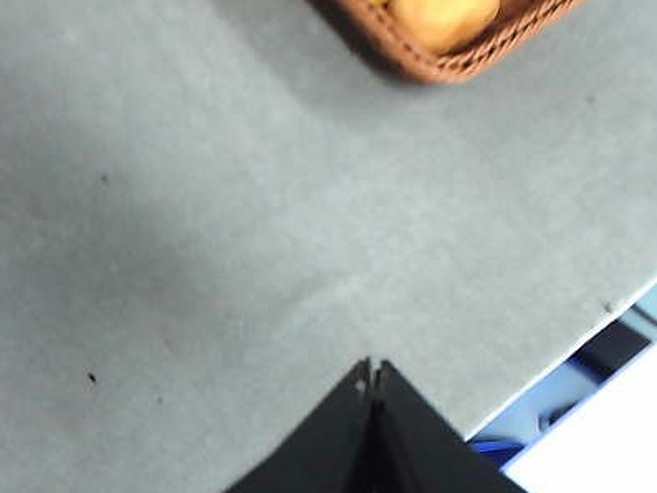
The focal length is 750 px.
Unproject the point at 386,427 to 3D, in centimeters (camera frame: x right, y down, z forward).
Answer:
(0.8, 2.5, 10.5)

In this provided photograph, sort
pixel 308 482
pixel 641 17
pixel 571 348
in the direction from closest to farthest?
pixel 308 482 → pixel 571 348 → pixel 641 17

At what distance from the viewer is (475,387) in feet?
1.47

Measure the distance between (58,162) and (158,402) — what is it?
0.16 metres

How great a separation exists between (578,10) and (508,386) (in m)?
0.30

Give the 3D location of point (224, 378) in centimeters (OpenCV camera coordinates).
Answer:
(-5.9, 7.4, 43.1)

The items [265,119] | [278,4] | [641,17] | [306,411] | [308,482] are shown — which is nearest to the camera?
[308,482]

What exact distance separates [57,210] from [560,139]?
1.093 ft

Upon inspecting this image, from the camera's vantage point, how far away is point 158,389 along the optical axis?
0.42m

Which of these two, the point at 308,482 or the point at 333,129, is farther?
the point at 333,129

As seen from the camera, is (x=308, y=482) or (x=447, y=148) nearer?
(x=308, y=482)

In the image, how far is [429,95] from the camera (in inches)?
20.50

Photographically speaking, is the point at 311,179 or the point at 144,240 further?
the point at 311,179

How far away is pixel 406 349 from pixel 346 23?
239 mm

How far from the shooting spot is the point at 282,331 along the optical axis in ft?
1.46

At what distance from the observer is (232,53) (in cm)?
51.0

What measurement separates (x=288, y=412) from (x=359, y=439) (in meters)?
0.33

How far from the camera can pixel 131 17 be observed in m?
0.51

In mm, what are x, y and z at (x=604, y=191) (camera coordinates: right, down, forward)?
(191, -38, 509)

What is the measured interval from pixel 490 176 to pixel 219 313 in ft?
0.67

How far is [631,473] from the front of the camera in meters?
0.44

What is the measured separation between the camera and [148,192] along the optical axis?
1.527ft

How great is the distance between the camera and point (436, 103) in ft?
1.70
